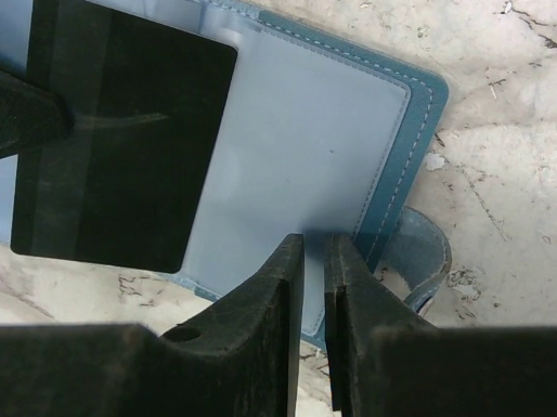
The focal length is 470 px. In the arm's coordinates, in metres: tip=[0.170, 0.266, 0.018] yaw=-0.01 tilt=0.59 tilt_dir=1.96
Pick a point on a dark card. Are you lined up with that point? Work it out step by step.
Dark card: at (138, 75)
Going straight down, the gripper lands at: (324, 234)
Error right in the image ≈ -0.050 m
Error up in the image ≈ 0.053 m
Image right, in the arm's axes = (cos(yaw), sin(yaw)) = (cos(-0.01), sin(-0.01)) = (1.000, -0.010)
Image up, in the arm's axes = (-sin(yaw), cos(yaw)) = (0.010, 1.000)
Move = error right × image right + error up × image up = -0.050 × (1.000, -0.010) + 0.053 × (0.010, 1.000) = (-0.049, 0.053) m
Target = tip + move = (0.170, 0.266) + (-0.049, 0.053) = (0.121, 0.319) m
Length of the move = √((-0.049)² + 0.053²) = 0.072 m
Lined up (within 0.02 m)? 0.072 ≥ 0.02, so no
